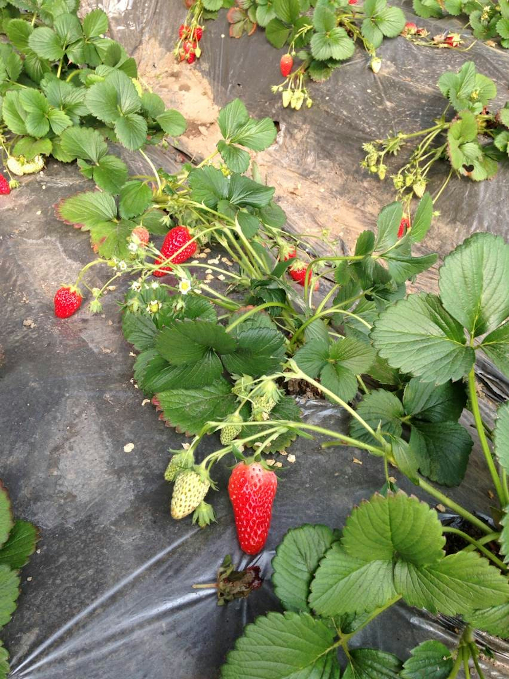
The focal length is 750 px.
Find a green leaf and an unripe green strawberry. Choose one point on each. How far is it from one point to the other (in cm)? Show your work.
Green leaf: pixel (425, 335), depth: about 46.4 cm
Unripe green strawberry: pixel (188, 493), depth: about 47.3 cm
Offset across the image: about 17.8 cm
Depth offset = 47.3 - 46.4 = 0.9 cm
Total distance = sqrt(offset across the image^2 + depth offset^2) = sqrt(17.8^2 + 0.9^2) = 17.8 cm
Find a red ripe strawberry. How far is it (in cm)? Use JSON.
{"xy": [252, 504], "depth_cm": 46.8}
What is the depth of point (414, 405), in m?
0.555
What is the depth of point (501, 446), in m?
0.422
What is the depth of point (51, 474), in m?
0.554
